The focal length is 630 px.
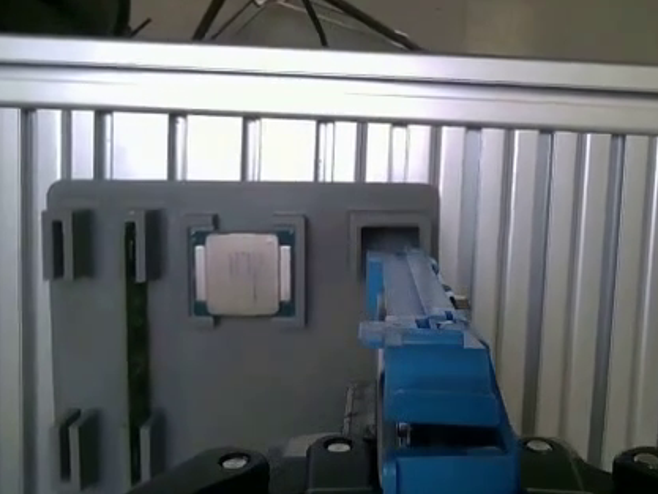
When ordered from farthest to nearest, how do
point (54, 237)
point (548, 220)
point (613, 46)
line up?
point (613, 46) → point (548, 220) → point (54, 237)

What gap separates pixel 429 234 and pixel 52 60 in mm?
219

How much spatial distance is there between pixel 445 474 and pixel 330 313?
23.2 centimetres

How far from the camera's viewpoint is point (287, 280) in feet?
1.075

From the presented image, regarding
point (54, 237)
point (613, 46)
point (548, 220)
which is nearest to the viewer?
point (54, 237)

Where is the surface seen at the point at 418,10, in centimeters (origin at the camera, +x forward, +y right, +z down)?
(112.2, 16.6, -43.5)

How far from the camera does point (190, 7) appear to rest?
114.0 centimetres

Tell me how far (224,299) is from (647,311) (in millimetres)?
233

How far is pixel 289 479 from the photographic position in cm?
11.7

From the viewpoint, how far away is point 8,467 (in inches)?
13.99

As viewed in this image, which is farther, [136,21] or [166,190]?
[136,21]

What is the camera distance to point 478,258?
0.341 m

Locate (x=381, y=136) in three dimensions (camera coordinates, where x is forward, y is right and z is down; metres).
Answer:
(0.335, 0.028, -0.060)

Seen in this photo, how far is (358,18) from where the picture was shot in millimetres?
1013

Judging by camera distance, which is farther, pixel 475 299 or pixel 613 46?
pixel 613 46

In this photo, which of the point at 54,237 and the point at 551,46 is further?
the point at 551,46

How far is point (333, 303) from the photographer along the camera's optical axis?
33.5 cm

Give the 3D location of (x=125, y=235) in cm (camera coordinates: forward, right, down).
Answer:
(31.8, -10.1, -0.6)

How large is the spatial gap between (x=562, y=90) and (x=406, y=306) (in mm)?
223

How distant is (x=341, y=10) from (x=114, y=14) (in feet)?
1.355

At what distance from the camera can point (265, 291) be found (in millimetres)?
327

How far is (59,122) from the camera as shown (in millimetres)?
338

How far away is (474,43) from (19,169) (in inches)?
37.67
